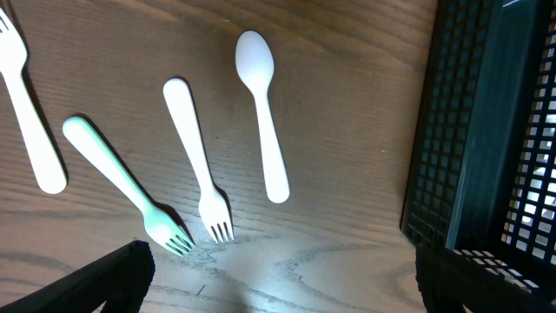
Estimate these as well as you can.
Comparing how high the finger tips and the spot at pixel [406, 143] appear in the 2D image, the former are lower.
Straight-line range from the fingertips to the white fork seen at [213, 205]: 0.186m.
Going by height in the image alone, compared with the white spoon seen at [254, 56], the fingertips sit lower.
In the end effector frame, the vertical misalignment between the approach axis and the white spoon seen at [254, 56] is 0.042m up.
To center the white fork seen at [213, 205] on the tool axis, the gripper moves 0.064m left and 0.088m down.
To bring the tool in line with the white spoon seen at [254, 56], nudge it left.
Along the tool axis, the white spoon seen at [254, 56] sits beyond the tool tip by 0.196m.
